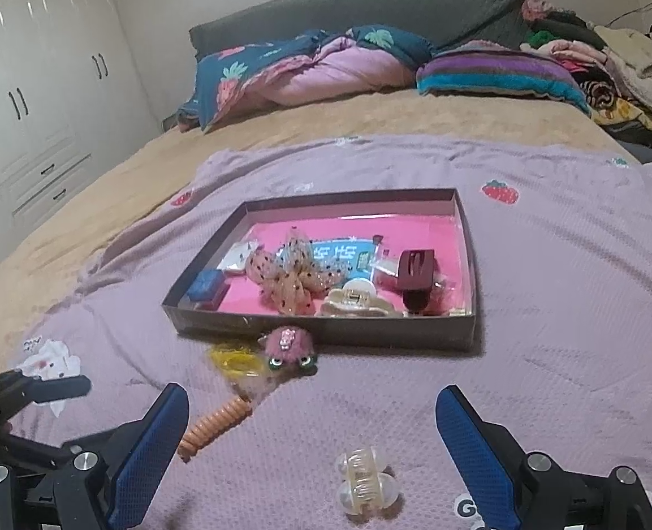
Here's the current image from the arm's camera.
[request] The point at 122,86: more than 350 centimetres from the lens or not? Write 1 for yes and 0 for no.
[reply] 0
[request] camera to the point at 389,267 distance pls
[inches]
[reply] 13.4 inches from the camera.
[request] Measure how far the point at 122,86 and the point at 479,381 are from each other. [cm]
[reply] The distance is about 308.0 centimetres.
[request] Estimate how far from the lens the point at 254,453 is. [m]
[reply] Estimated at 0.227 metres.
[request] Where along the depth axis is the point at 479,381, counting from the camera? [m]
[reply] It's roughly 0.238 metres from the lens.
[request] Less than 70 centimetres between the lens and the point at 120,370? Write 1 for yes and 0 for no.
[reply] 1
